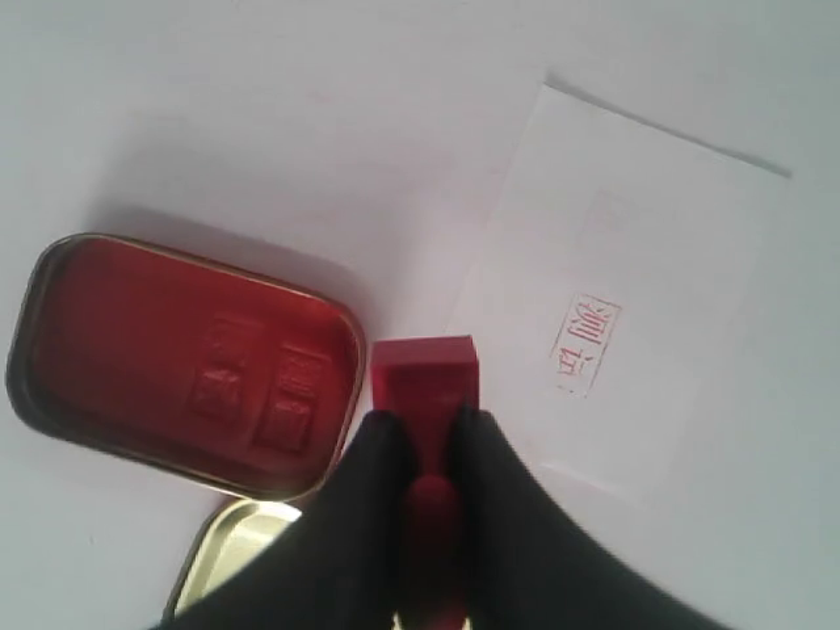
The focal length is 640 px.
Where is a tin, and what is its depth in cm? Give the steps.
Position in the image: (185, 356)
Edge pixels: (156, 467), (215, 263)
Size in the image = √((215 − 156)² + (467 − 263)²) = 212 px
True size ≈ 8.3 cm
Distance = focal length × true size / size in the image = 640 × 8.3 / 212 = 25.1 cm
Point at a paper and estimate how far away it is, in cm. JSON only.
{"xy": [656, 263], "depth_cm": 25.9}
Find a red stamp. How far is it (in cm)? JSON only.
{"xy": [423, 378], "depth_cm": 11.4}
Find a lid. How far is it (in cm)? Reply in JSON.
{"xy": [243, 544], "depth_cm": 26.7}
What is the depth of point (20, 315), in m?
0.256
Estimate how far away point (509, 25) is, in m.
0.259
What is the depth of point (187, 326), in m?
0.260
